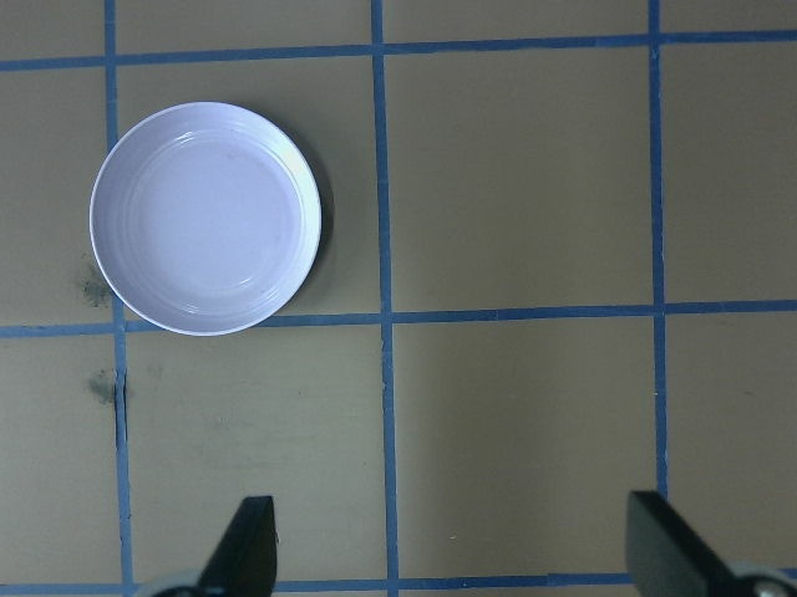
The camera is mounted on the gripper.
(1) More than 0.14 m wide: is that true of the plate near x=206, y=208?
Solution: Yes
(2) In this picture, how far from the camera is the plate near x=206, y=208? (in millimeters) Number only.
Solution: 511
